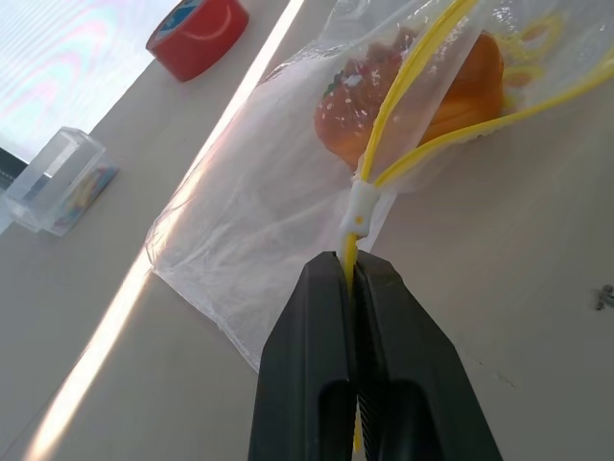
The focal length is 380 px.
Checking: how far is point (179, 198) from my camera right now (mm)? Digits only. 265
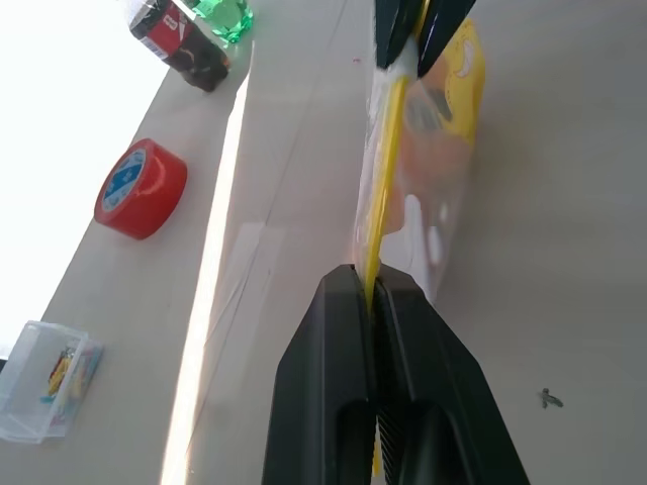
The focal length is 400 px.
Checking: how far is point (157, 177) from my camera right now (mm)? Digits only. 424
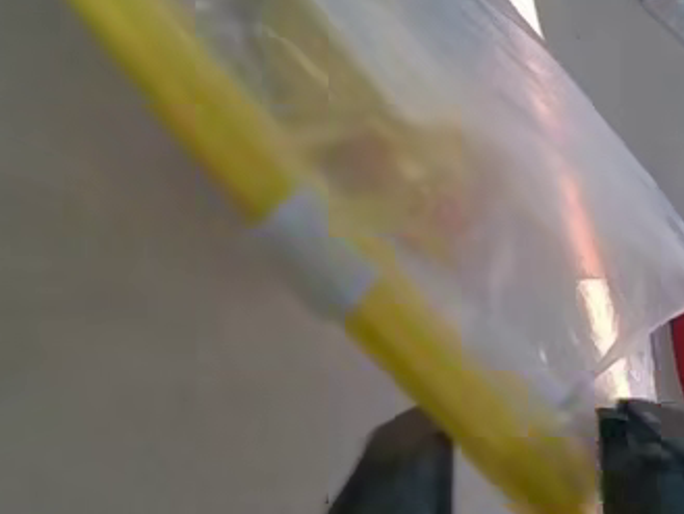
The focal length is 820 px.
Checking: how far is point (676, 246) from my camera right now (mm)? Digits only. 147
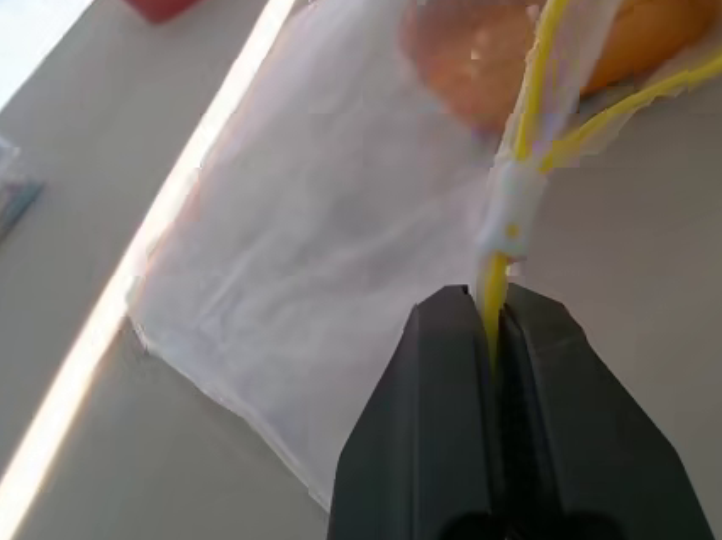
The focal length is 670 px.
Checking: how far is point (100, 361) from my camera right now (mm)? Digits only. 243
